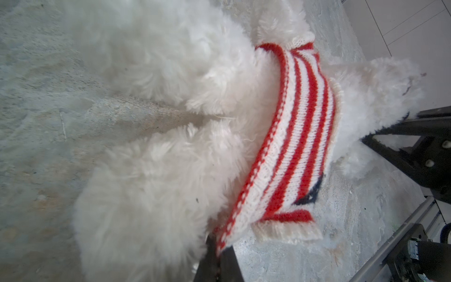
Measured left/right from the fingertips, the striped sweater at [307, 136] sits 6.2 cm to the right.
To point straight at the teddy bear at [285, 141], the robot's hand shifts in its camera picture up.
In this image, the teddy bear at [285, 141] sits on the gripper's right.
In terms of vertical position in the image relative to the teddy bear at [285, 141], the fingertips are further down.
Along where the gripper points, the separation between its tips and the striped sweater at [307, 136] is 3.6 cm.
